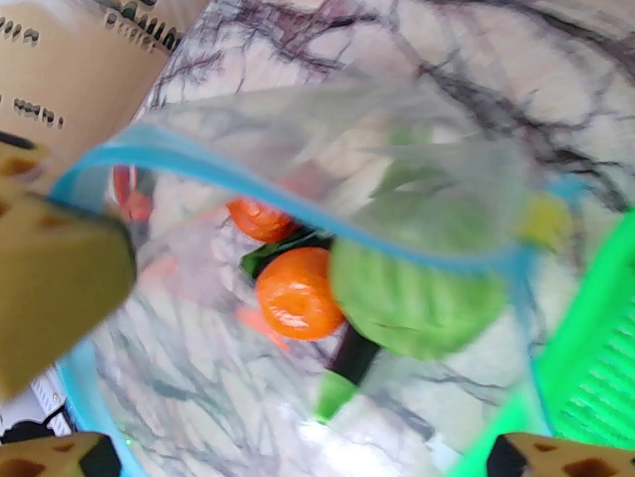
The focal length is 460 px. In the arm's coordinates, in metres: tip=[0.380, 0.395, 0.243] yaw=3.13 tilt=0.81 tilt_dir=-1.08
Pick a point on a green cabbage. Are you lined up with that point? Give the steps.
Green cabbage: pixel (416, 303)
Where the gripper would land if lowered vertically: (463, 336)
Error right in the picture ≈ -0.003 m
Error up in the picture ≈ 0.028 m
Picture right, in the arm's axes = (cos(yaw), sin(yaw)) = (cos(3.13), sin(3.13)) = (-1.000, 0.012)
Picture up, in the arm's axes = (-sin(yaw), cos(yaw)) = (-0.012, -1.000)
Move = error right · picture right + error up · picture up = -0.003 · (-1.000, 0.012) + 0.028 · (-0.012, -1.000) = (0.003, -0.028) m
Target = tip + move = (0.380, 0.395) + (0.003, -0.028) = (0.383, 0.367) m
Distance to move = √(0.003² + (-0.028)²) = 0.028 m
Lined up (within 0.02 m)? 0.028 ≥ 0.02, so no
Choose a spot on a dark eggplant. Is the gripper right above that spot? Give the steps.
Dark eggplant: pixel (356, 357)
Where the gripper would land if lowered vertically: (463, 336)
Error right in the picture ≈ -0.051 m
Error up in the picture ≈ -0.003 m
Picture right, in the arm's axes = (cos(yaw), sin(yaw)) = (cos(3.13), sin(3.13)) = (-1.000, 0.012)
Picture up, in the arm's axes = (-sin(yaw), cos(yaw)) = (-0.012, -1.000)
Move = error right · picture right + error up · picture up = -0.051 · (-1.000, 0.012) + (-0.003) · (-0.012, -1.000) = (0.051, 0.002) m
Target = tip + move = (0.380, 0.395) + (0.051, 0.002) = (0.431, 0.397) m
Distance to move = √(0.051² + 0.002²) = 0.051 m
Lined up (within 0.02 m)? 0.051 ≥ 0.02, so no
